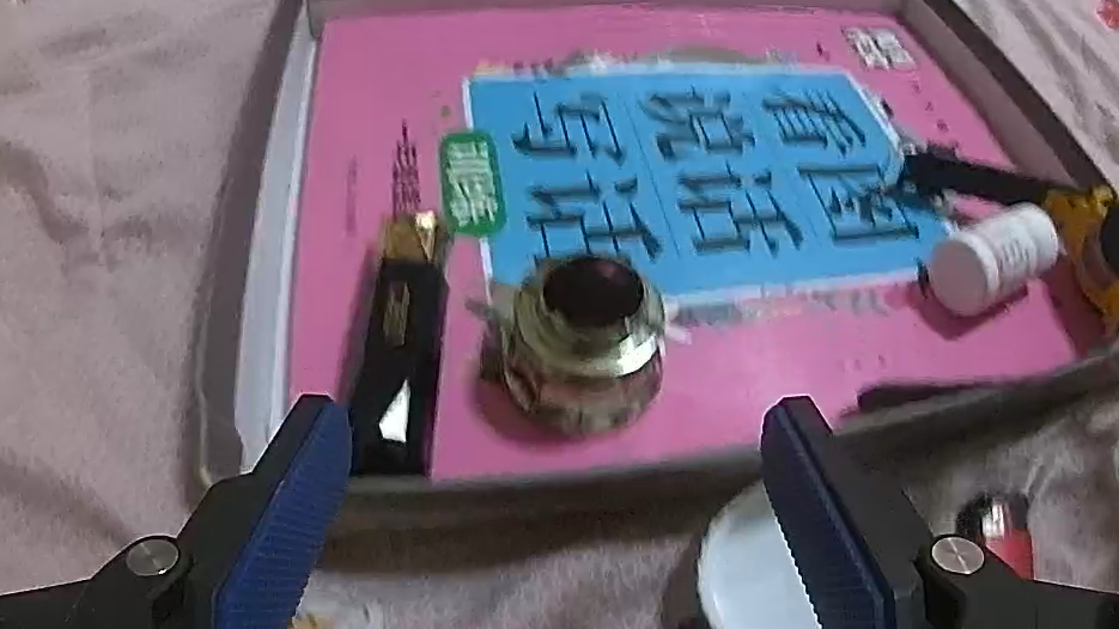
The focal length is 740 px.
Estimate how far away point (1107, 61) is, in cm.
35.3
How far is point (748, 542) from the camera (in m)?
0.163
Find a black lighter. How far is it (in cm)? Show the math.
Pixel: (397, 378)
Endpoints: (363, 339), (441, 347)
Apparent span = sqrt((441 - 363)^2 + (347 - 339)^2) = 78 px
True span ≈ 1.9 cm
Depth = focal length * true span / apparent span = 740 * 1.9 / 78 = 18.0 cm
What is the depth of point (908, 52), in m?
0.325
